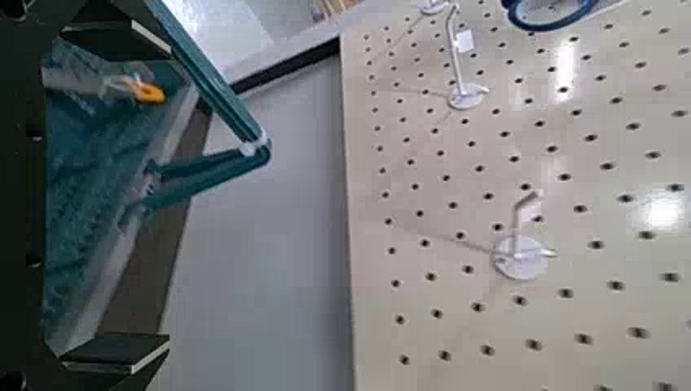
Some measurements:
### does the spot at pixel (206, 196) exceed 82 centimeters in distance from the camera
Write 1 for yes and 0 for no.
0

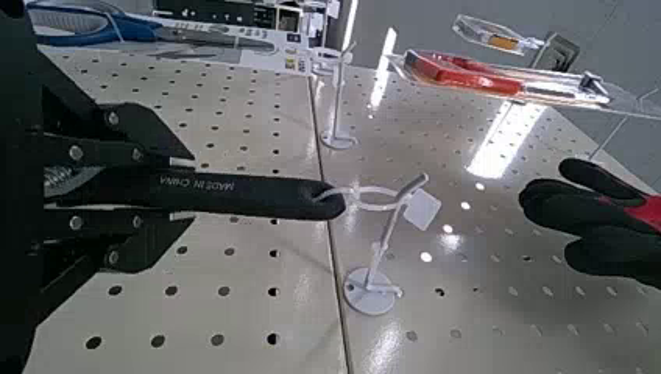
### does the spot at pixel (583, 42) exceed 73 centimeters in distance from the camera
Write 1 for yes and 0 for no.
1

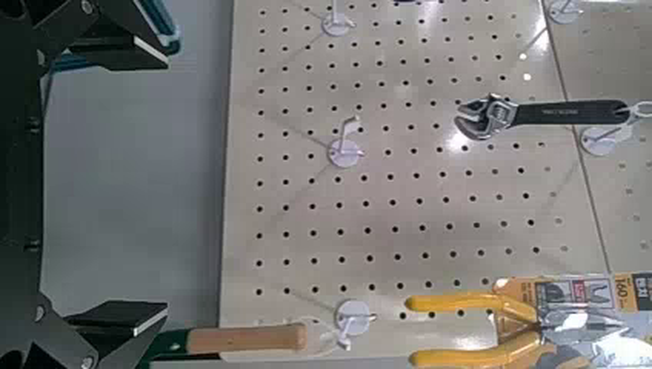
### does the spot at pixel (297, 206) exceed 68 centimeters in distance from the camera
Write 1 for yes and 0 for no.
0

